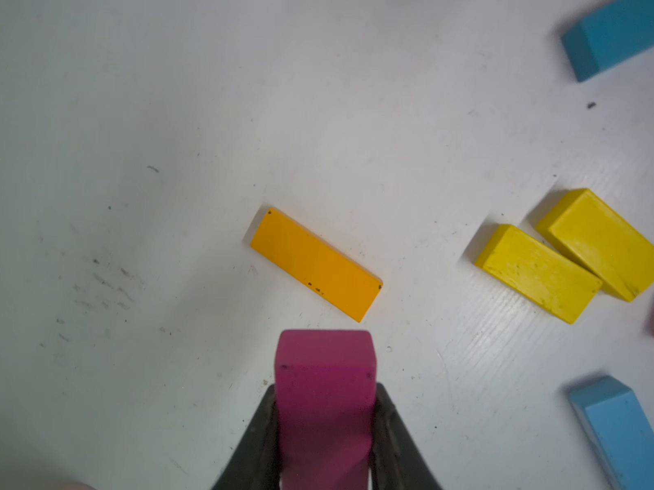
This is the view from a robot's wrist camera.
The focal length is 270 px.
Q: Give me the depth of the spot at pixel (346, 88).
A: about 18.4 cm
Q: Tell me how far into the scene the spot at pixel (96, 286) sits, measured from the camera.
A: about 23.0 cm
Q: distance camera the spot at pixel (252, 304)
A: about 20.9 cm
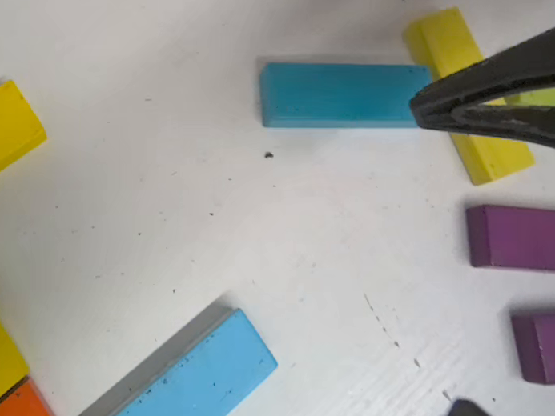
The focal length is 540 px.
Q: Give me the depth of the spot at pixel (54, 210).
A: about 24.4 cm
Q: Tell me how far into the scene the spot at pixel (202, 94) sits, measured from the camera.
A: about 27.5 cm
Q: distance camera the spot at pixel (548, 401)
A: about 30.5 cm
